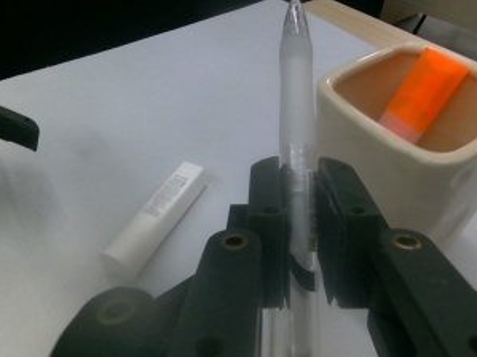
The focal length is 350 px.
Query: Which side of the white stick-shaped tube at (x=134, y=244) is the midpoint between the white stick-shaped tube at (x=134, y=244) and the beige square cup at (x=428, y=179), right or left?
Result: right
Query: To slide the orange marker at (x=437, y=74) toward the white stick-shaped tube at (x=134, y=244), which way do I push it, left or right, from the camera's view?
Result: left
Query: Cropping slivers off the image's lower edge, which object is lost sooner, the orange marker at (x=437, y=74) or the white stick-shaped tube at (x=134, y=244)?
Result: the white stick-shaped tube
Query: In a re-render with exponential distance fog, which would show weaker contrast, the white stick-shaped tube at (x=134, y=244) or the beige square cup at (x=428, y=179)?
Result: the white stick-shaped tube
